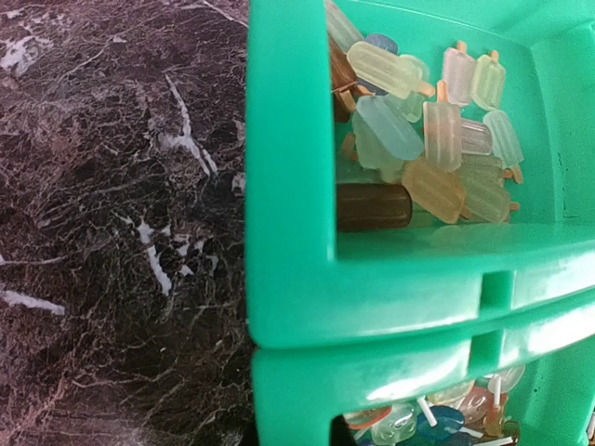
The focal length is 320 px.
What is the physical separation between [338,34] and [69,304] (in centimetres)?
16.5

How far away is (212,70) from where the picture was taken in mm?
194

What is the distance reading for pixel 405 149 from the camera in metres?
0.11

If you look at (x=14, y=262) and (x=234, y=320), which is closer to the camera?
(x=14, y=262)

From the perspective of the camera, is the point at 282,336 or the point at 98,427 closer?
the point at 282,336

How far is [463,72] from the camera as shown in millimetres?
115

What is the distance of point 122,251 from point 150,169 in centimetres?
4.6

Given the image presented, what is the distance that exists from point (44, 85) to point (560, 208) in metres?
0.28

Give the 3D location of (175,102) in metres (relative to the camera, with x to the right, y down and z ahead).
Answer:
(-0.069, -0.073, 0.174)

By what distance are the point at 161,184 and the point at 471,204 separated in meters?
0.15

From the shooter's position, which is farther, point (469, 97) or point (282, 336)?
point (469, 97)

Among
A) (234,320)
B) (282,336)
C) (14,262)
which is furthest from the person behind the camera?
(234,320)

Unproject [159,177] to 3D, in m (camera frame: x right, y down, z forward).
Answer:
(-0.070, -0.025, 0.161)

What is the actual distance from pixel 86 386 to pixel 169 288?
6.7 cm

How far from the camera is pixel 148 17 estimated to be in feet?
0.55

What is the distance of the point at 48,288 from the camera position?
11.6 centimetres

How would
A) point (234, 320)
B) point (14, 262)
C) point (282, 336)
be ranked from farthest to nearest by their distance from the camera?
point (234, 320), point (14, 262), point (282, 336)

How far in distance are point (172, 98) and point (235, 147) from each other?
0.165 feet

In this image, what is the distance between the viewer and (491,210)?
0.371 ft

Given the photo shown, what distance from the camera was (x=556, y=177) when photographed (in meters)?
0.12

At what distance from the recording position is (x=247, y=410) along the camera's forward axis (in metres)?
0.17

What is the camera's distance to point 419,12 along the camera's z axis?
4.56 inches

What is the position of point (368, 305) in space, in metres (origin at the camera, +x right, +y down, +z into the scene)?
(0.010, 0.010, 0.038)
